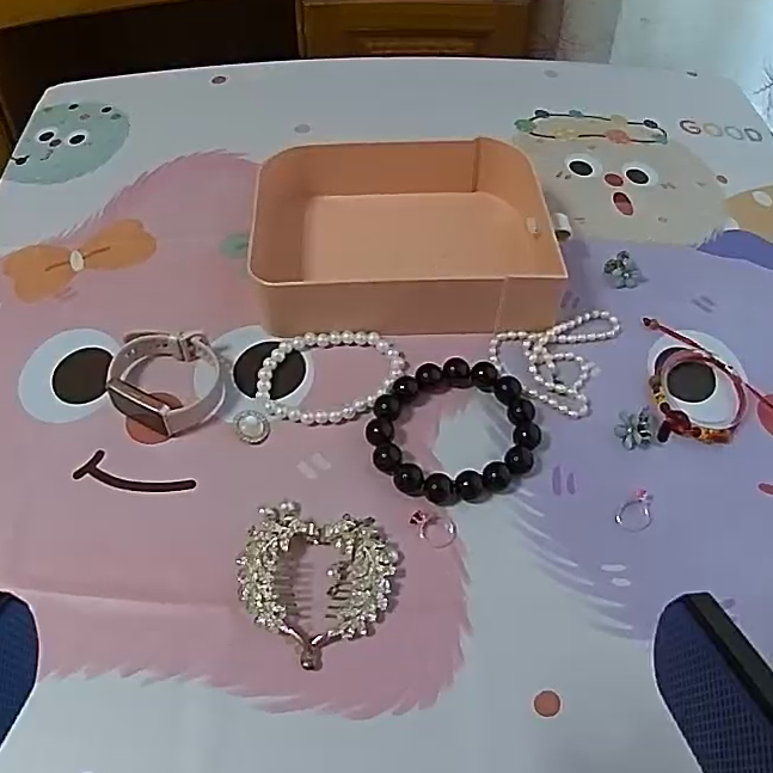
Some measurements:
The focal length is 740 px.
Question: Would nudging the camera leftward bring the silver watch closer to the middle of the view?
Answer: Yes.

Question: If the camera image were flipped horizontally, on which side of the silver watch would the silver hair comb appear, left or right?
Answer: Left.

